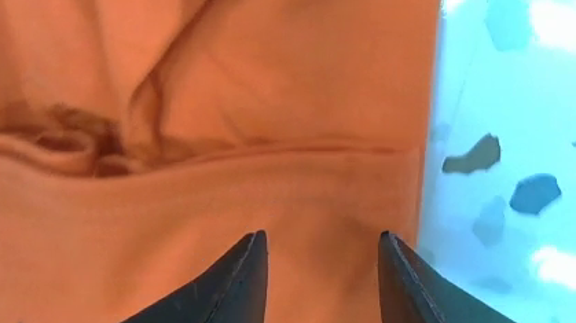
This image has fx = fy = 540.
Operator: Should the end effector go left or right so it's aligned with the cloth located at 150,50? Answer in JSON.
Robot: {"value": "left"}
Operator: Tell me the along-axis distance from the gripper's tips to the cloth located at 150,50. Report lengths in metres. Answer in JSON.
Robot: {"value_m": 0.049}
